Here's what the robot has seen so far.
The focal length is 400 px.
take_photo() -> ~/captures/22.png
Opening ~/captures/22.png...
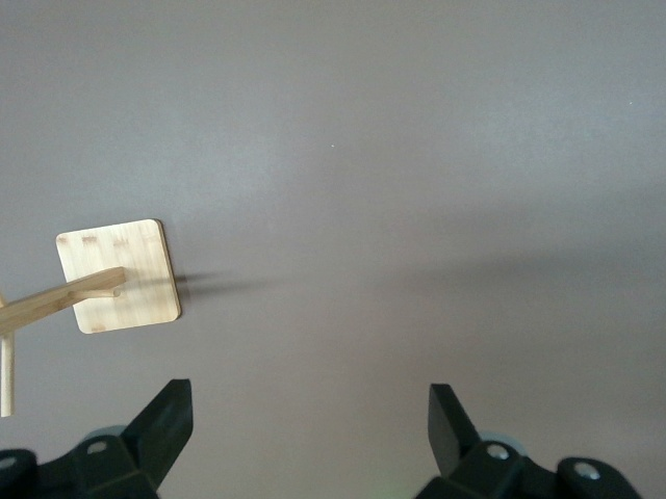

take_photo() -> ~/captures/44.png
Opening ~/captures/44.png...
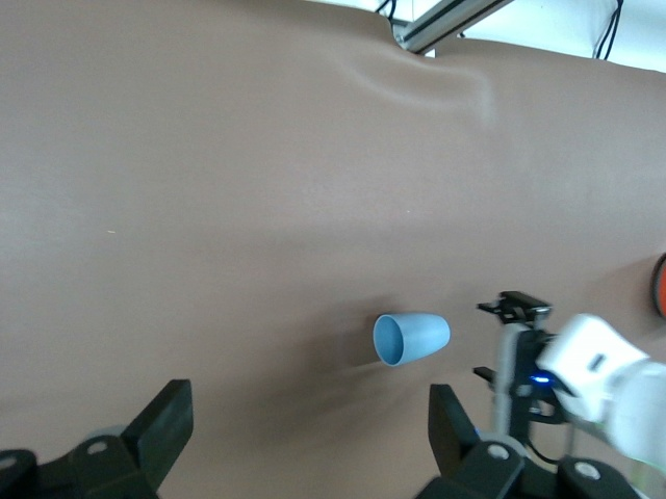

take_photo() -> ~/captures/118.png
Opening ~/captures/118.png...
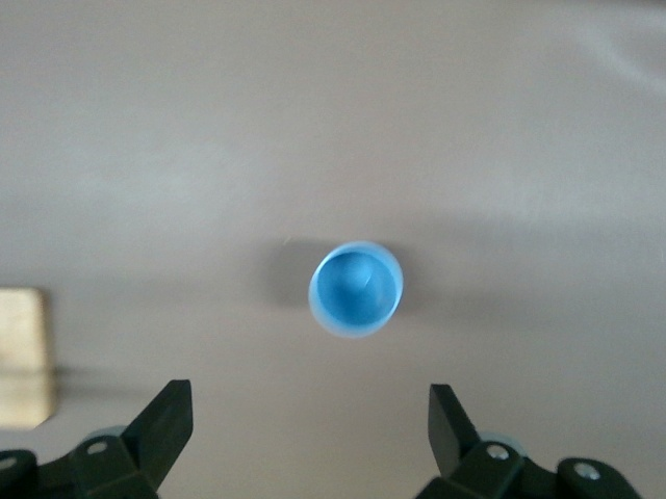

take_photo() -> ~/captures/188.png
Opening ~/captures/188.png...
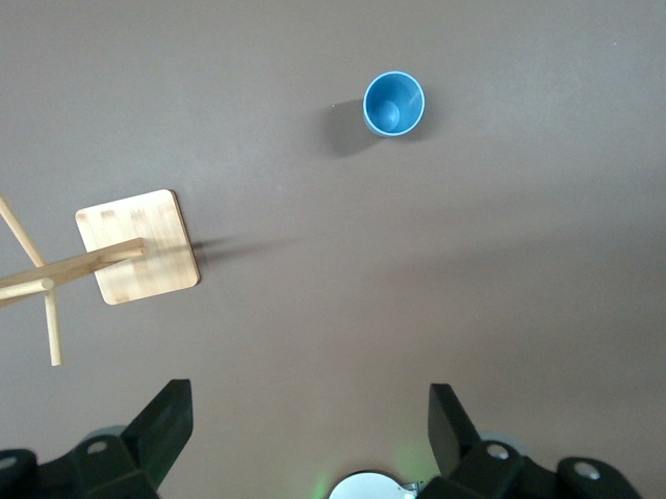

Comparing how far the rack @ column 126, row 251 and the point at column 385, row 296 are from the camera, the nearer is the rack @ column 126, row 251.
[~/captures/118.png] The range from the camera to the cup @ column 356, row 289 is 446 mm.
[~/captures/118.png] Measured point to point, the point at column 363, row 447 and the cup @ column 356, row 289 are 191 mm apart.
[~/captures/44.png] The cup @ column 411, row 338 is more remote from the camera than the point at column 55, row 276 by 111 mm.
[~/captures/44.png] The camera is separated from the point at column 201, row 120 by 519 mm.
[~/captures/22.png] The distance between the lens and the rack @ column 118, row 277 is 581 mm.
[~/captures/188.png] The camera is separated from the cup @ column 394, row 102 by 600 mm.
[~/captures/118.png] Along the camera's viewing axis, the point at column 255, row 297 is 452 mm out.
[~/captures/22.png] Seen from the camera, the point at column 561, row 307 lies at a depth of 617 mm.
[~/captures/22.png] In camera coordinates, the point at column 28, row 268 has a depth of 617 mm.
